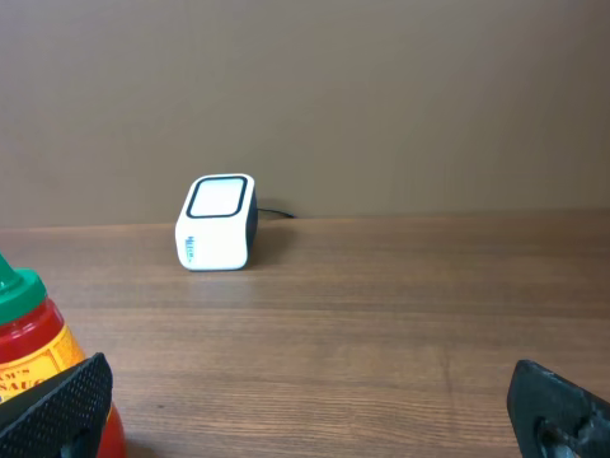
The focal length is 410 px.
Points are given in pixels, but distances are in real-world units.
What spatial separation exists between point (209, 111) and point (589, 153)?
0.53m

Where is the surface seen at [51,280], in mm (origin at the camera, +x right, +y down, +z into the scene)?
(-326, 66, 531)

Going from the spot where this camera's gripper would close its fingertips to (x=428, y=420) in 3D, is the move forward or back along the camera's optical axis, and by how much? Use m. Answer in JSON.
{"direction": "forward", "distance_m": 0.201}

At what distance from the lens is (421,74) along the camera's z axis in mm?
531

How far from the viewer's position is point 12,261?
593 mm

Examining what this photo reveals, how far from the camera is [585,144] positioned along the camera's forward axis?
0.54m

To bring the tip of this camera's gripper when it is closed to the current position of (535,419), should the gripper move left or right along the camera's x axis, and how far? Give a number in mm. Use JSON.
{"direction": "right", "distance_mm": 46}

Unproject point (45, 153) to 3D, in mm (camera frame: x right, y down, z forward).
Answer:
(-407, -119, 646)

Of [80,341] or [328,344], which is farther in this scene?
[80,341]

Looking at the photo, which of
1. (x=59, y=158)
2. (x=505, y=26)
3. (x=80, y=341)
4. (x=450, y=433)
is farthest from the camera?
(x=59, y=158)

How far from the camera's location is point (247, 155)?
0.61 m

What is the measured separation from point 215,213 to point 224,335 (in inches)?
6.61

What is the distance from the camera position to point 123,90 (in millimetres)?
587

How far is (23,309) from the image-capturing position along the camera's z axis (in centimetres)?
21.1

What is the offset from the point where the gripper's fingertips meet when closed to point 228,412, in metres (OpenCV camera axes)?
(-0.060, 0.107, 0.224)

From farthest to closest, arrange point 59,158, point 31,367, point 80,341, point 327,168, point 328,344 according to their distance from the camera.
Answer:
point 59,158 > point 327,168 > point 80,341 > point 328,344 > point 31,367

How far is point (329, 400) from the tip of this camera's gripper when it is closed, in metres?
0.25

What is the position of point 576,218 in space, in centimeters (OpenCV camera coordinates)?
(37.4, -1.5, 55.8)

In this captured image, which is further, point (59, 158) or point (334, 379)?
point (59, 158)

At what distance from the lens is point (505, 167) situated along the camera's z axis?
0.57 metres

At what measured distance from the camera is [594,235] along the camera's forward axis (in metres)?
0.51

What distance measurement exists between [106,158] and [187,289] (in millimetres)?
290

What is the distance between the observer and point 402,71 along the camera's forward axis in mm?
533

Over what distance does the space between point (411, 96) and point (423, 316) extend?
11.74 inches

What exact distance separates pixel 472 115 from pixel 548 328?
0.983 ft

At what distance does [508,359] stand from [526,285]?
0.396 ft
